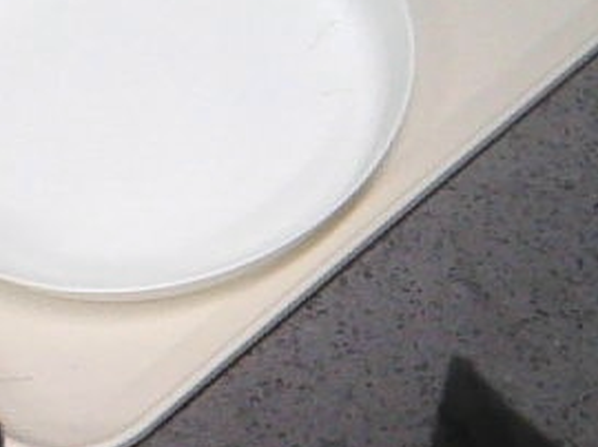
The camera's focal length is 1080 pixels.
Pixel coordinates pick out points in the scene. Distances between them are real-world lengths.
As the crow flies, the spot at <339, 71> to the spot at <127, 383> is 5.1 in.
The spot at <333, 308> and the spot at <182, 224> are 2.1 in apart.
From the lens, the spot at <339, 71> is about 14.3 in away.
